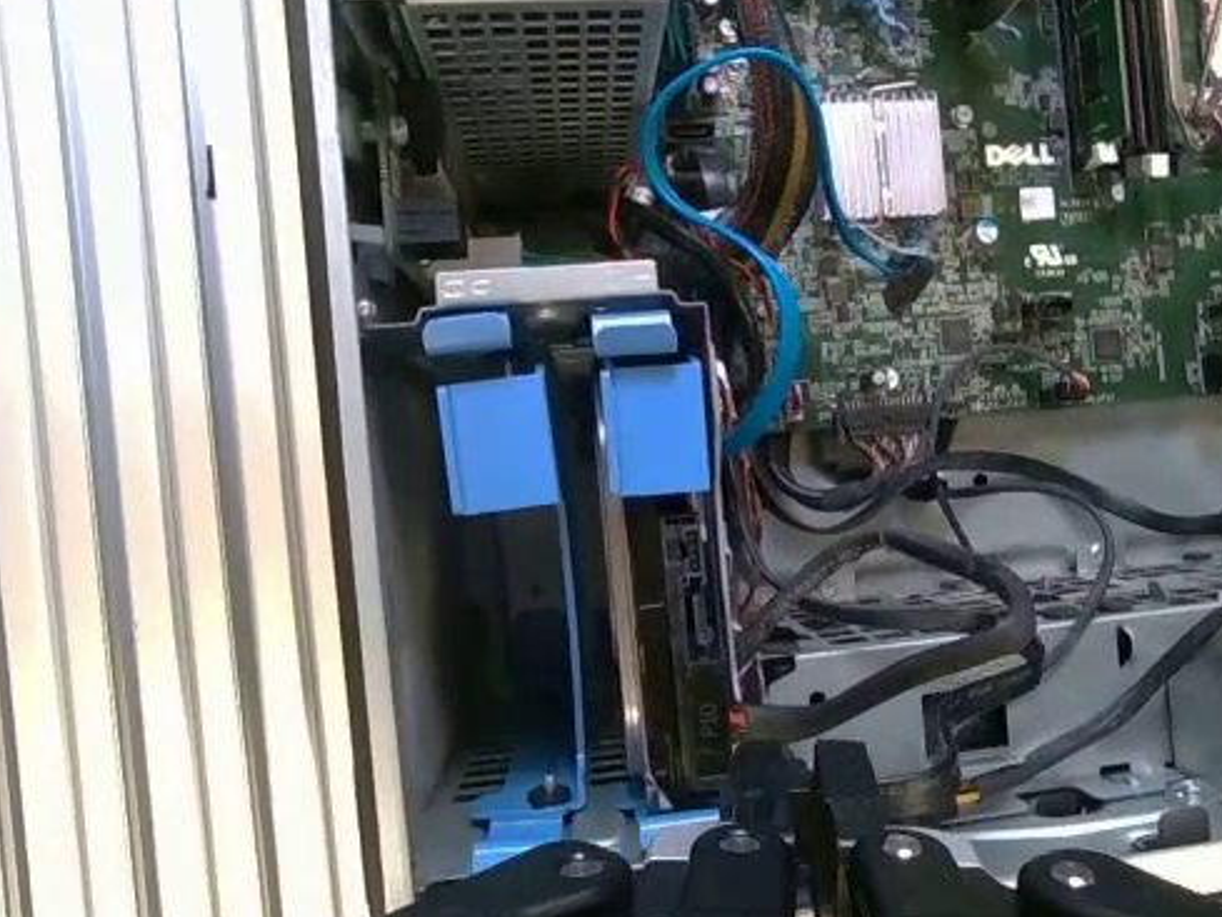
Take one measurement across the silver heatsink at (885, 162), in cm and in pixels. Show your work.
Physical size ≈ 4.3 cm
Endpoints: (880, 94), (890, 219)
Size in the image = √((890 - 880)² + (219 - 94)²) = 125 px
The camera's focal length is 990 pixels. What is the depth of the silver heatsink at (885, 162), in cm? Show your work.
Depth = focal length · physical size / size in the image = 990 · 4.3 / 125 = 34.1 cm
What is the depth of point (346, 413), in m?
0.181
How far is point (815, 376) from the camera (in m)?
0.343
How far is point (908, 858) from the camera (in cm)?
11.6
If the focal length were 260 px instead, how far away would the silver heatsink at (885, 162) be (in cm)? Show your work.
Depth = focal length · physical size / size in the image = 260 · 4.3 / 125 = 8.9 cm
